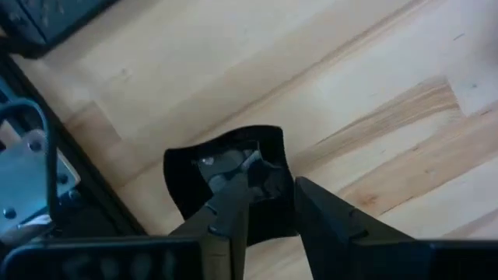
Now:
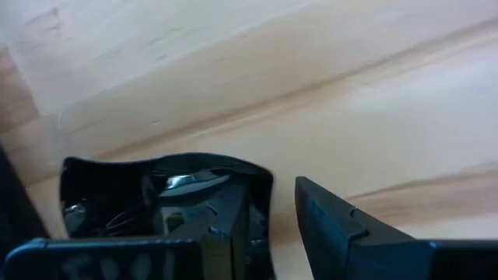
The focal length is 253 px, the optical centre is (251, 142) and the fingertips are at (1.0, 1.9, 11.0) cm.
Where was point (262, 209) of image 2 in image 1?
[279, 160]
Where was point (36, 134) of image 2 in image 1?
[118, 151]
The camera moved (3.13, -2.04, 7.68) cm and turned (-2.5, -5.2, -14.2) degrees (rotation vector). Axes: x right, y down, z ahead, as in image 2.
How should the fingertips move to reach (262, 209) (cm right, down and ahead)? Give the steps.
Same point in image 1: (279, 160)
Lens distortion: small
Corrected for the turn = (279, 160) rotated by (2.5, 5.2, 14.2) degrees = (298, 158)
Shift in y = 158 − 209 = -51 px
Pixels from centre = 158 − 142 = 16 px
Depth = (focal length × move down − pixels from centre × move ahead) ÷ shift = (253 × (-2.04) − 16 × 7.68) ÷ (-51) = (-516.12 − 122.88) ÷ (-51) = -639 ÷ (-51) = 12.5 cm
Right of the camera = (x − centre x) × depth ÷ focal length = (262 − 251) × 12.5 ÷ 253 = 0.5 cm
Down from the camera = (y − centre y) × depth ÷ focal length = (209 − 142) × 12.5 ÷ 253 = 3.3 cm
Offset = (right, down, depth) − fingertips = (0.5, 3.3, 12.5) − (1.0, 1.9, 11.0) = (-0.5, 1.4, 1.5) cm
Would the fingertips close on that exact spot? no
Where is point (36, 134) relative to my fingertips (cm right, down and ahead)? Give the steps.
Same point in image 1: (118, 151)
Lens distortion: small
Corrected for the turn = (118, 151) rotated by (2.5, 5.2, 14.2) degrees = (149, 111)
Shift in x = 149 − 36 = 113 px
Pixels from centre = 149 − 251 = -102 px
Depth = (focal length × move right − pixels from centre × move ahead) ÷ shift = (253 × 3.13 − (-102) × 7.68) ÷ 113 = (791.89 − (-783.36)) ÷ 113 = 1575.25 ÷ 113 = 13.9 cm
Right of the camera ≈ -12.0 cm
Down from the camera ≈ -0.5 cm
Offset = (right, down, depth) − fingertips = (-12.0, -0.5, 13.9) − (1.0, 1.9, 11.0) = (-13.0, -2.4, 2.9) cm
Would the fingertips close on that exact spot? no
